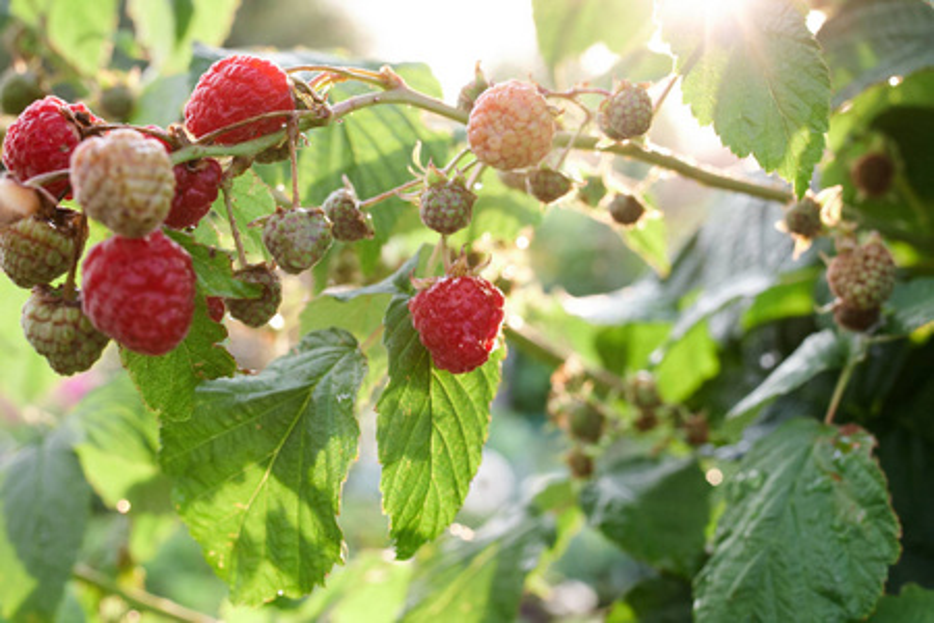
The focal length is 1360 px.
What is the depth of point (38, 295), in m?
0.237
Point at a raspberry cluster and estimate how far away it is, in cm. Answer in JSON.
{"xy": [457, 320], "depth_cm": 25.6}
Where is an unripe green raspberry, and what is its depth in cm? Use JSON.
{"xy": [123, 181], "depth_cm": 21.3}
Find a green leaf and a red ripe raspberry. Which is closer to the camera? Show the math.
Green leaf: pixel (270, 468), depth ~ 27.8 cm
Red ripe raspberry: pixel (140, 291), depth ~ 22.2 cm
Comparison: 22.2 < 27.8
Closer to the camera: red ripe raspberry
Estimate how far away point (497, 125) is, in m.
0.252
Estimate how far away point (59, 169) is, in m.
0.235
